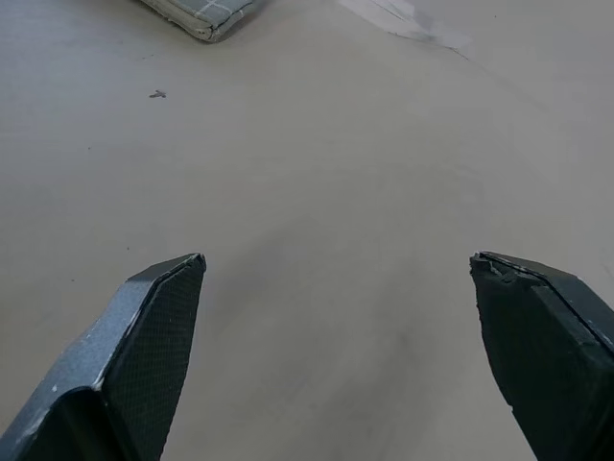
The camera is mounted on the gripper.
The depth at the point at [285, 423] is 11.6 cm.
Of the point at [126, 378] and the point at [322, 397], the camera is farther from the point at [322, 397].
Along the camera's viewing axis, the point at [243, 23] is 24.5 cm out.
Measured point to point, the point at [312, 231] and the point at [274, 376] are 6.6 cm apart.
